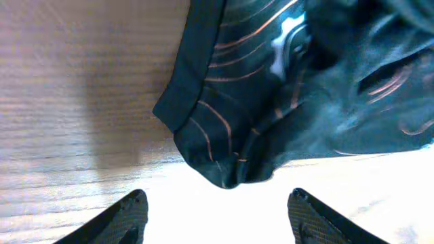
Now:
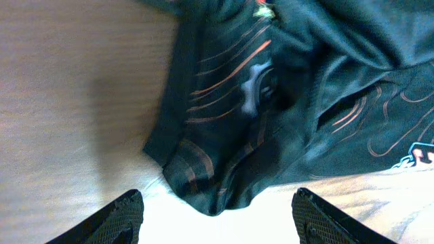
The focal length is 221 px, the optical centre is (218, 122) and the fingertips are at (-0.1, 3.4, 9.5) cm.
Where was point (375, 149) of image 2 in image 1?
[407, 127]
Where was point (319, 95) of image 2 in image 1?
[361, 57]
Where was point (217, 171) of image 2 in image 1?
[237, 139]
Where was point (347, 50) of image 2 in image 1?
[399, 6]
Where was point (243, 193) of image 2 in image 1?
[266, 165]
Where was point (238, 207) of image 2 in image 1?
[256, 181]
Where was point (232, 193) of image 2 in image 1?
[254, 165]
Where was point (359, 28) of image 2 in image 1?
out of view
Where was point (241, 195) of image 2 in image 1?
[263, 167]
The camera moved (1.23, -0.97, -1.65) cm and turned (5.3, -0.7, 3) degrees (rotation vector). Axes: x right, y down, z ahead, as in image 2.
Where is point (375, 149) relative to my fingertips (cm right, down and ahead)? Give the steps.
Same point in image 1: (407, 127)
Lens distortion: small
Without the rotation = (407, 127) rotated by (-5.3, 0.7, -3) degrees = (413, 138)
Parallax in x = 413 − 375 = 38 px
Pixels from centre = 413 − 218 = 195 px
Depth = (focal length × move right − pixels from centre × move ahead) ÷ parallax = (221 × 1.23 − 195 × (-1.65)) ÷ 38 = (271.83 − (-321.75)) ÷ 38 = 593.58 ÷ 38 = 15.6 cm
Right of the camera = (x − centre x) × depth ÷ focal length = (375 − 218) × 15.6 ÷ 221 = 11.1 cm
Down from the camera = (y − centre y) × depth ÷ focal length = (149 − 122) × 15.6 ÷ 221 = 1.9 cm
From the fingertips = (right, down, depth) − fingertips = (11.1, 1.9, 15.6) − (-0.1, 3.4, 9.5) = (11.2, -1.5, 6.1) cm
Between the fingers? no
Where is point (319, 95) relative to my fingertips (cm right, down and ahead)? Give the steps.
Same point in image 1: (361, 57)
Lens distortion: small
Without the rotation = (361, 57) rotated by (-5.3, 0.7, -3) degrees = (358, 71)
Parallax in x = 358 − 319 = 39 px
Pixels from centre = 358 − 218 = 140 px
Depth = (focal length × move right − pixels from centre × move ahead) ÷ parallax = (221 × 1.23 − 140 × (-1.65)) ÷ 39 = (271.83 − (-231)) ÷ 39 = 502.83 ÷ 39 = 12.9 cm
Right of the camera = (x − centre x) × depth ÷ focal length = (319 − 218) × 12.9 ÷ 221 = 5.9 cm
Down from the camera = (y − centre y) × depth ÷ focal length = (95 − 122) × 12.9 ÷ 221 = -1.6 cm
From the fingertips = (right, down, depth) − fingertips = (5.9, -1.6, 12.9) − (-0.1, 3.4, 9.5) = (6.0, -5.0, 3.4) cm
Between the fingers? no
